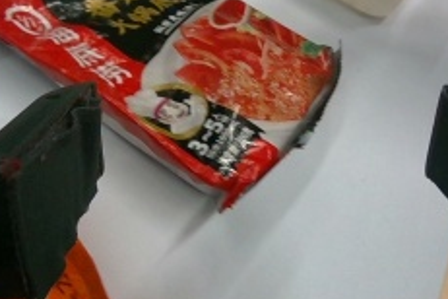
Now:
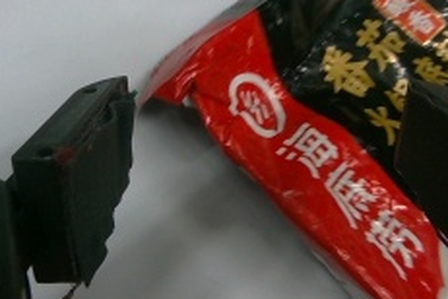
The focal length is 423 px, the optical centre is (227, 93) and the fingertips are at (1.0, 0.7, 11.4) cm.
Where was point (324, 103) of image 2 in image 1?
[80, 20]
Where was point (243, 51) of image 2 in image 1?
out of view
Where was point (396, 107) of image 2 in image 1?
[131, 19]
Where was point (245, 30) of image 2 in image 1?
out of view
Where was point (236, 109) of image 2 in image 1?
[10, 19]
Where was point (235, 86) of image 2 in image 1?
[12, 11]
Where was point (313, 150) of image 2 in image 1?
[61, 36]
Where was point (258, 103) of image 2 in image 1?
[30, 20]
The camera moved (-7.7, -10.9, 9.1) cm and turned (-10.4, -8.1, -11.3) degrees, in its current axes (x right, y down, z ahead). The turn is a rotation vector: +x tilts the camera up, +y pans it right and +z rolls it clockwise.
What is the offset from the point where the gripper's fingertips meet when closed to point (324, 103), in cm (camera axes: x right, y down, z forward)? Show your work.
Same point in image 1: (80, 20)
Lens distortion: small
With the camera's turn undone = (80, 20) rotated by (10.4, 8.1, 11.3) degrees = (163, -81)
Disparity in y = -81 − 103 = -184 px
Pixels from centre = -81 − 93 = -174 px
Depth = (focal length × move down − pixels from centre × move ahead) / disparity = (423 × (-10.9) − (-174) × 9.1) / (-184) = (-4610.7 − (-1583.4)) / (-184) = -3027.3 / (-184) = 16.5 cm
Right of the camera = (x − centre x) × depth / focal length = (324 − 227) × 16.5 / 423 = 3.8 cm
Down from the camera = (y − centre y) × depth / focal length = (103 − 93) × 16.5 / 423 = 0.4 cm
Offset = (right, down, depth) − fingertips = (3.8, 0.4, 16.5) − (1.0, 0.7, 11.4) = (2.8, -0.3, 5.1) cm
Between the fingers? no
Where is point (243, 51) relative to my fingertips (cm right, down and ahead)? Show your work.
Same point in image 1: out of view, so can't triangulate
Estimated depth ≈ 15.3 cm
Right of the camera = (x − centre x) × depth / focal length = (243 − 227) × 15.3 / 423 = 0.6 cm
Down from the camera = (y − centre y) × depth / focal length = (51 − 93) × 15.3 / 423 = -1.5 cm
Offset = (right, down, depth) − fingertips = (0.6, -1.5, 15.3) − (1.0, 0.7, 11.4) = (-0.4, -2.2, 3.9) cm
Between the fingers? no
